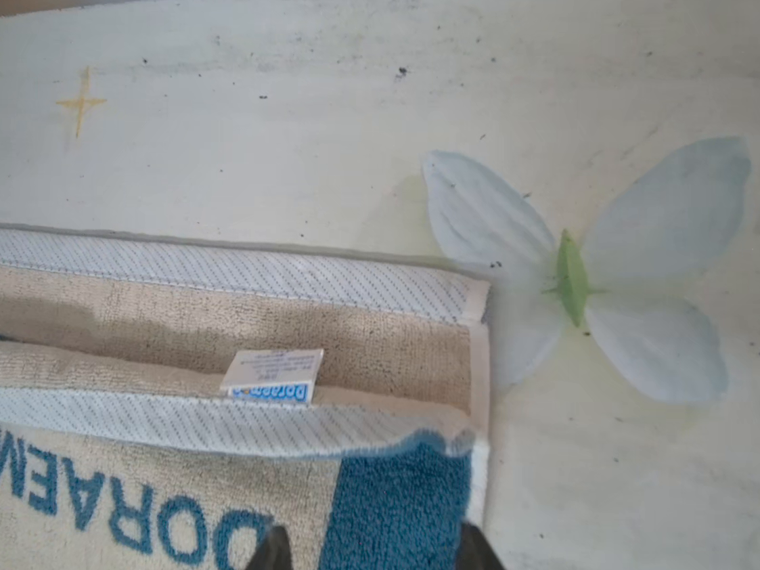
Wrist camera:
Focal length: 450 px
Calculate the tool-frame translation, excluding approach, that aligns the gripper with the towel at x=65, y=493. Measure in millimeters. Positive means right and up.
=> [-139, -85]
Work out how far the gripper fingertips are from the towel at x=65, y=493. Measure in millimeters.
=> 185
